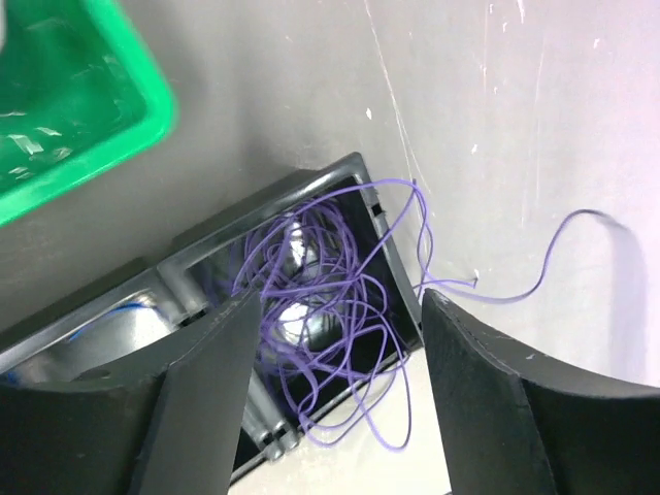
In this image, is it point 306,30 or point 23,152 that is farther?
point 306,30

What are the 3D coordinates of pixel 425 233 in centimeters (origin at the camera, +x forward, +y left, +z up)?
(35.4, -7.9, 1.3)

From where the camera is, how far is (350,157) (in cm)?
22.0

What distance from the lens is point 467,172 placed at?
0.360m

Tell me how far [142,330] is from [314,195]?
149mm

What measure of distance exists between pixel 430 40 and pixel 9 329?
0.349 m

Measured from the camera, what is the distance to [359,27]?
28.8 cm

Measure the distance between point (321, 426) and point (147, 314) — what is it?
0.176 m

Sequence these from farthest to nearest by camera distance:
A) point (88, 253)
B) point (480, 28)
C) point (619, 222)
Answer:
point (619, 222)
point (480, 28)
point (88, 253)

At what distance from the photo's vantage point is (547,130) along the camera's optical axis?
39.4 centimetres

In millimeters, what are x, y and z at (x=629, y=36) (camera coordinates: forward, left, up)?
(420, -310, 223)

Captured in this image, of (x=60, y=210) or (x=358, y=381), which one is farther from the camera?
(x=358, y=381)

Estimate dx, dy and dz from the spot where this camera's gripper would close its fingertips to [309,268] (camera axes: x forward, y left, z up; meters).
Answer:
(0.159, 0.020, 0.004)

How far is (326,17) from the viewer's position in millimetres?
276

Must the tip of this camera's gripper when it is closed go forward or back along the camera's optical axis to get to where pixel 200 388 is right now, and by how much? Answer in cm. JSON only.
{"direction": "back", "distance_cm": 5.9}

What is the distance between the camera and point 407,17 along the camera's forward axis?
0.994ft

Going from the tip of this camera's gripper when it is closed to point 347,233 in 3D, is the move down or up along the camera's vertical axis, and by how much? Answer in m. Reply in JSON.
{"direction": "up", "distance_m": 0.028}

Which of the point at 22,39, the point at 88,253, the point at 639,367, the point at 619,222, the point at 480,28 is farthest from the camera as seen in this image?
the point at 639,367

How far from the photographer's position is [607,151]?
1.454ft

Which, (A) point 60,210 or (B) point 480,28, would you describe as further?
(B) point 480,28

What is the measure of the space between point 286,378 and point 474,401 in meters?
0.221

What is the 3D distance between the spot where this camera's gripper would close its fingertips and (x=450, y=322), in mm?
50

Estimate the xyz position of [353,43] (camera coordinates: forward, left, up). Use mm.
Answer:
(288, -13, 147)

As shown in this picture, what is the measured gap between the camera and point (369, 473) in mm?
386

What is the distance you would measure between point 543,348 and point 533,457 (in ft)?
1.527

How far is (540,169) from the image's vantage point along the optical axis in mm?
402

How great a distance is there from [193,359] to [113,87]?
0.673ft
